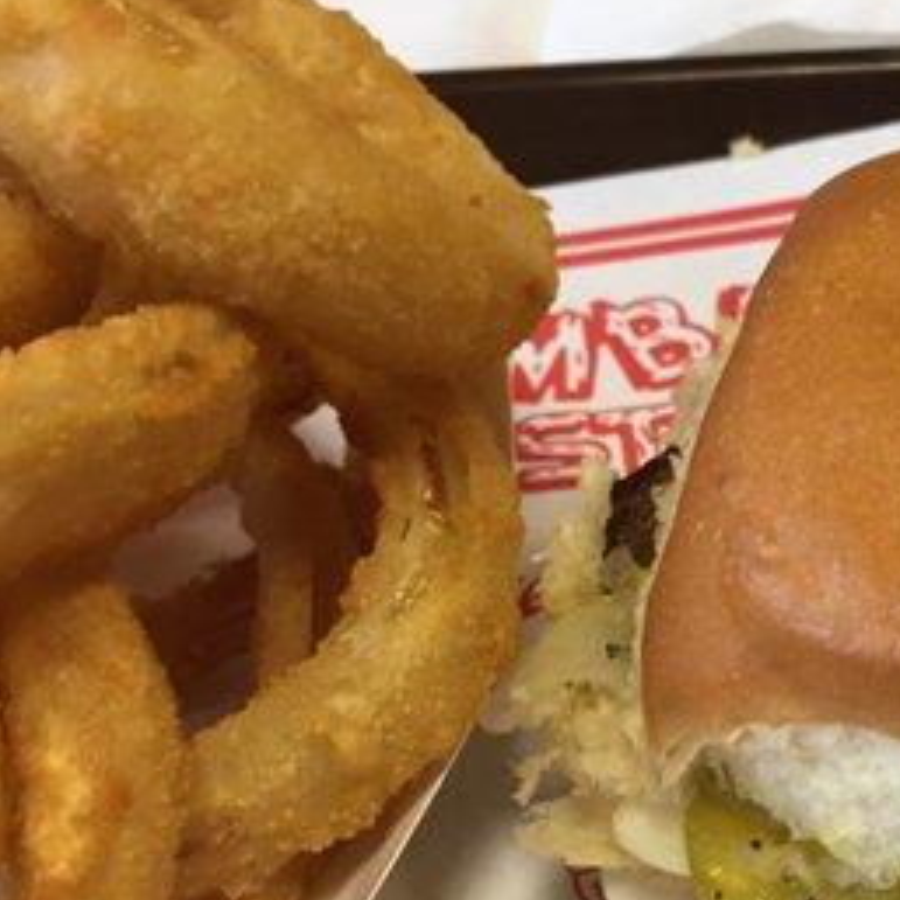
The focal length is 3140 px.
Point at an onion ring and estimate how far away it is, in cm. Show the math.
Pixel: (369, 656)
Opposite edges: (236, 894), (495, 435)
Apparent size = √((495 - 236)² + (894 - 435)²) = 527 px
Physical size ≈ 4.1 cm
Depth = focal length · physical size / apparent size = 3140 · 4.1 / 527 = 24.4 cm
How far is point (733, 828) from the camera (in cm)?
24.8
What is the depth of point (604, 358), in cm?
31.9
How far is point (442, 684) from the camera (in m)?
0.25
